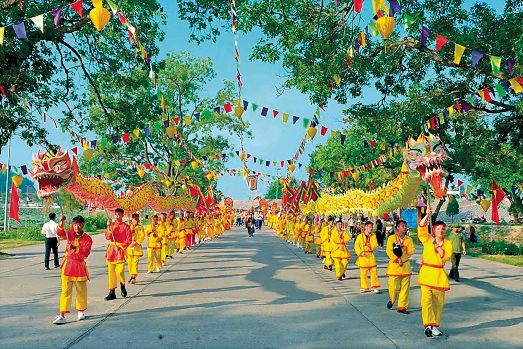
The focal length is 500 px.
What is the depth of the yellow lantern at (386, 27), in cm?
725.0
